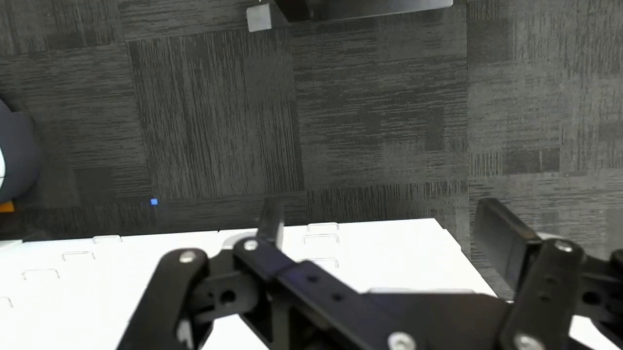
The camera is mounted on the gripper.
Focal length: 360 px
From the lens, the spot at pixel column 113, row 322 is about 0.77 m away.
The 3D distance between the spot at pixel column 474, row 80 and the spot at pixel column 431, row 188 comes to 0.41 m.
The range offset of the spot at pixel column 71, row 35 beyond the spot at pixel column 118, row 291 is 0.38 m.
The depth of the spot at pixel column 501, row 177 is 1.31 m.
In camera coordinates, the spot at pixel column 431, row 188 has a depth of 1.33 m.
